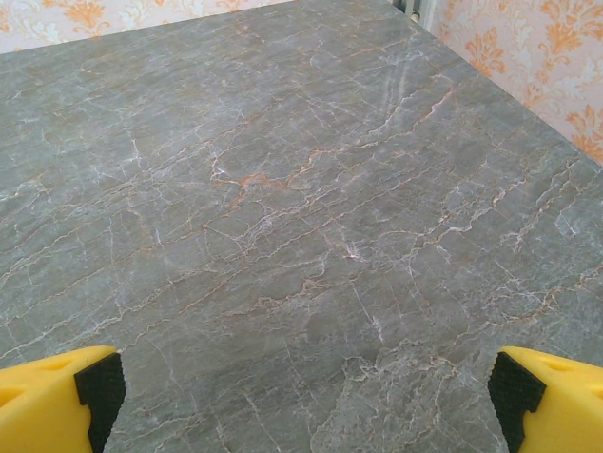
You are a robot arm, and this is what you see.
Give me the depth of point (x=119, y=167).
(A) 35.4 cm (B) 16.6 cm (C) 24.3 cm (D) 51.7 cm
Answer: C
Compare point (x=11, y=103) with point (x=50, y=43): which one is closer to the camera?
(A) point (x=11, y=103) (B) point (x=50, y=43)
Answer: A
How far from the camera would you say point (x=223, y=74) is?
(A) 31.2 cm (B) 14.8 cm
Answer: A
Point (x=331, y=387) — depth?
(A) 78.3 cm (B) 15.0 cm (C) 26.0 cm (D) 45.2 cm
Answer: B
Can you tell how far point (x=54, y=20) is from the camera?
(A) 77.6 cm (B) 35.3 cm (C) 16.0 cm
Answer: B
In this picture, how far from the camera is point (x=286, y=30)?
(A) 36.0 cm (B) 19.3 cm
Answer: A
